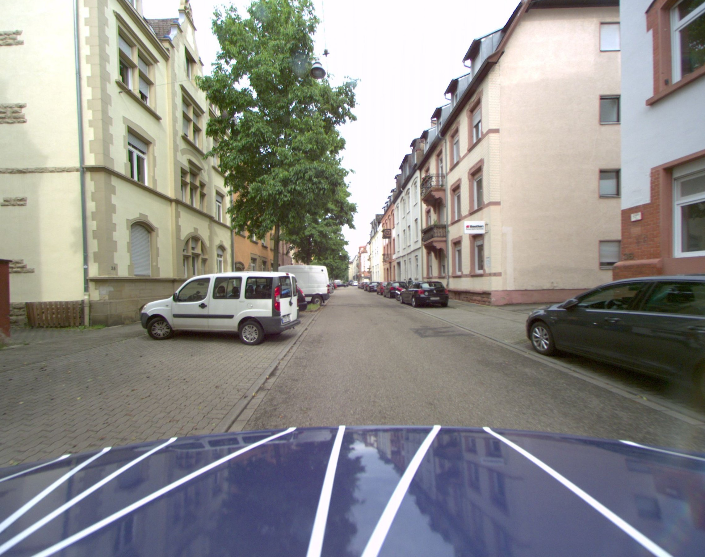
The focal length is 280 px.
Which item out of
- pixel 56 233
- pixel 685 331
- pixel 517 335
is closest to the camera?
pixel 685 331

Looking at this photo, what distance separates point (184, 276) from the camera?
1386cm

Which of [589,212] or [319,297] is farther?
[319,297]

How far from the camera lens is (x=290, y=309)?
7.41 meters

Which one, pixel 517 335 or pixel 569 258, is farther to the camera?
pixel 569 258

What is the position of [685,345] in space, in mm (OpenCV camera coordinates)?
(3447, 705, 3026)

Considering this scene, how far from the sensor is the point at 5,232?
29.4 feet

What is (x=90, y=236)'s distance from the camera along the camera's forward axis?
357 inches

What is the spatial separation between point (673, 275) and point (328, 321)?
31.3ft

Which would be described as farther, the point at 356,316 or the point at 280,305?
the point at 356,316

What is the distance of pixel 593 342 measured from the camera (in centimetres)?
416

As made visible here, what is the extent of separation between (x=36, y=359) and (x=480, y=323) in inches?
466

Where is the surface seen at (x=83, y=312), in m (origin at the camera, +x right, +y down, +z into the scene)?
(-8.79, 1.10, 8.85)

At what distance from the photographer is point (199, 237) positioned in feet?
48.8

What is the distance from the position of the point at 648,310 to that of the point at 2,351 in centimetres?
1175

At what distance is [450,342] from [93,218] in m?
11.8

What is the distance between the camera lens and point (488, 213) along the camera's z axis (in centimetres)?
1370

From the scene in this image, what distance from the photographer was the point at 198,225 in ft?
48.8

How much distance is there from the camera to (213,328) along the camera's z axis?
674 centimetres

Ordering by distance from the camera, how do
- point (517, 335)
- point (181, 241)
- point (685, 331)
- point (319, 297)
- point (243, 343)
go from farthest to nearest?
point (319, 297), point (181, 241), point (517, 335), point (243, 343), point (685, 331)

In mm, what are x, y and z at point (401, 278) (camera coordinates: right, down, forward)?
(5698, 0, 33465)

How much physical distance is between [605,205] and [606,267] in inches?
113

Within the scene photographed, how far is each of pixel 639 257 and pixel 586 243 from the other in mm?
8086
